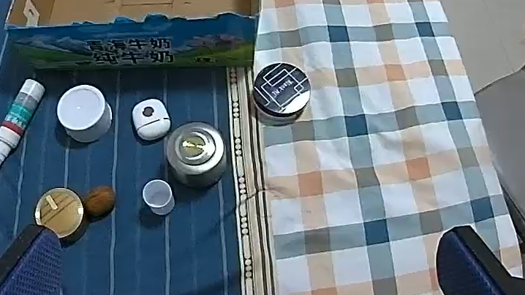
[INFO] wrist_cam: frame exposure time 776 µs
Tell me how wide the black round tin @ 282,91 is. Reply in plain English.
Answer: My estimate is 7.3 cm.
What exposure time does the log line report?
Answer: 776 µs
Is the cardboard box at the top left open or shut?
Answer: Open
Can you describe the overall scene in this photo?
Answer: The photo looks down on a surface covered by a dark blue striped cloth on the left and a checked cloth on the right. Several small containers and other items sit mostly on the blue side, with a printed cardboard box at the top left. Two dark gripper fingers show at the bottom corners.
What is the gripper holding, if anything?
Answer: Nothing
